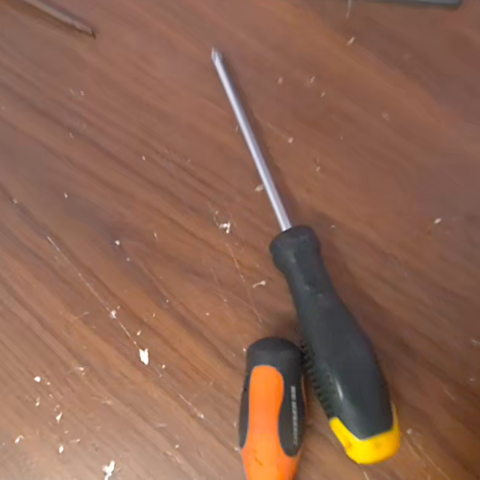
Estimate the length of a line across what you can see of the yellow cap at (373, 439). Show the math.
Actual size ≈ 2.0 cm
Opposite edges: (340, 441), (400, 439)
Size in the image = sqrt((400 - 340)^2 + (441 - 439)^2) = 60 px
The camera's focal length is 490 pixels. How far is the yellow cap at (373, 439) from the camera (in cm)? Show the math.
Depth = focal length * actual size / size in the image = 490 * 2.0 / 60 = 16.3 cm
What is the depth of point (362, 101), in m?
0.229
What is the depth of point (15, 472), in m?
0.233
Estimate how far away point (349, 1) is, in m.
0.242
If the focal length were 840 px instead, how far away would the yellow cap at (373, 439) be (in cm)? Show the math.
Depth = focal length * actual size / size in the image = 840 * 2.0 / 60 = 28.0 cm
